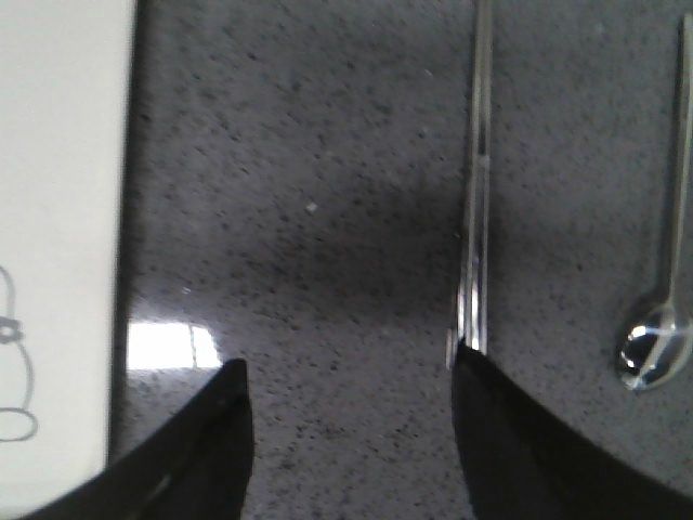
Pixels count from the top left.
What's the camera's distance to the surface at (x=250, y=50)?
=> The depth is 22.0 centimeters.
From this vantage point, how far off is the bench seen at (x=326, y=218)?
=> Somewhere near 22.9 centimeters.
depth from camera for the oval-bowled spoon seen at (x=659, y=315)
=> Close to 25.7 centimeters.
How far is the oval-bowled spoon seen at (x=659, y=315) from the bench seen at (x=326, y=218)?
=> That's roughly 16.7 centimeters.
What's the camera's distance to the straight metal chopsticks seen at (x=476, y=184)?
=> Roughly 23.9 centimeters.
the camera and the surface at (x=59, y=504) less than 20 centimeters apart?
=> yes
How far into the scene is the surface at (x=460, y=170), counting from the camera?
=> Depth: 23.8 centimeters.
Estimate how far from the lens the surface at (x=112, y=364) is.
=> It's about 21.6 centimeters away.
